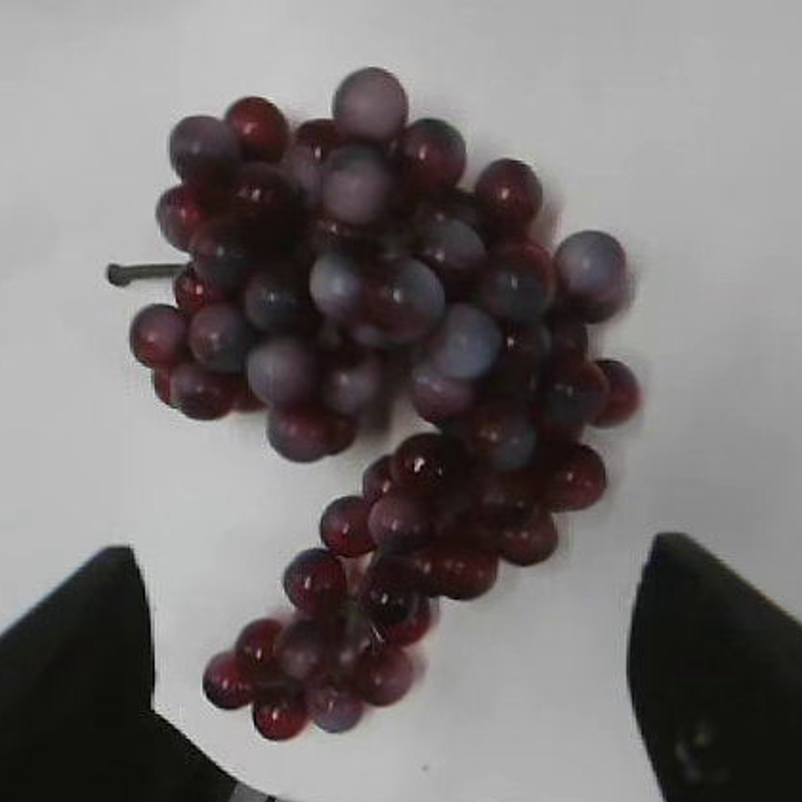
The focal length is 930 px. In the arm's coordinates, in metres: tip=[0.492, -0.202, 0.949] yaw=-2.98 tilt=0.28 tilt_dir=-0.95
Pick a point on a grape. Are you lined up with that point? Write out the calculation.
Grape: at (382, 308)
Going straight down, the gripper lands at: (445, 436)
Error right in the picture: about -0.014 m
Error up in the picture: about 0.034 m
Picture right, in the arm's axes = (cos(yaw), sin(yaw)) = (cos(-2.98), sin(-2.98)) = (-0.987, -0.161)
Picture up, in the arm's axes = (-sin(yaw), cos(yaw)) = (0.161, -0.987)
Move = error right * picture right + error up * picture up = -0.014 * (-0.987, -0.161) + 0.034 * (0.161, -0.987) = (0.019, -0.031) m
Goal = tip + move = (0.492, -0.202) + (0.019, -0.031) = (0.511, -0.233) m
Length of the move = sqrt(0.019^2 + (-0.031)^2) = 0.036 m
Lined up (within 0.02 m)? 0.036 >= 0.02, so no
